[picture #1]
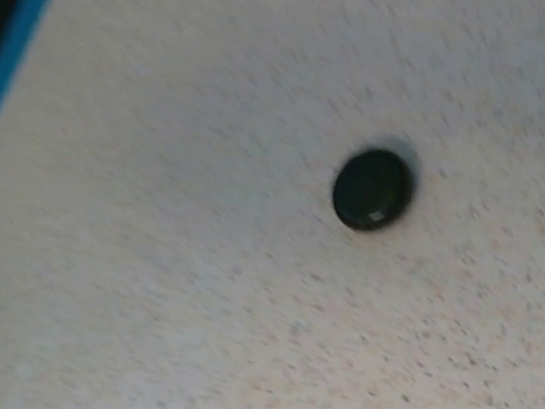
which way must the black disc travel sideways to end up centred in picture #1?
Left.
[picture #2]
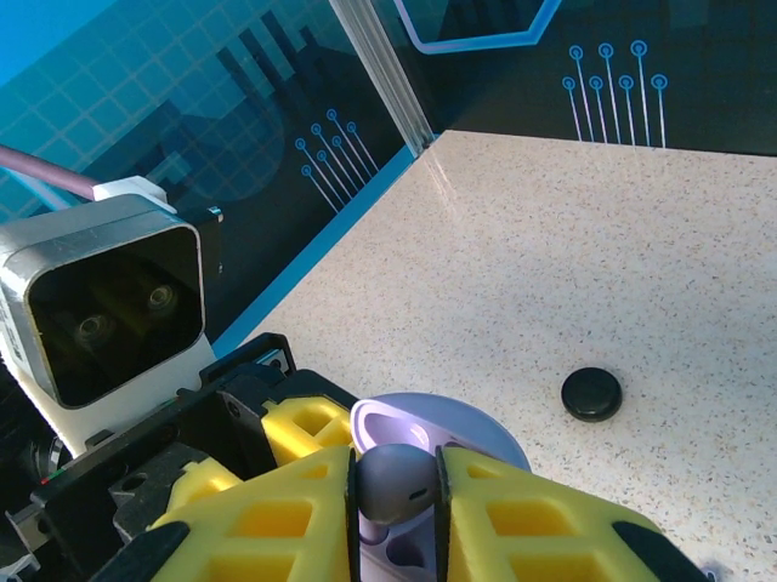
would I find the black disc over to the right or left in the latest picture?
Right.
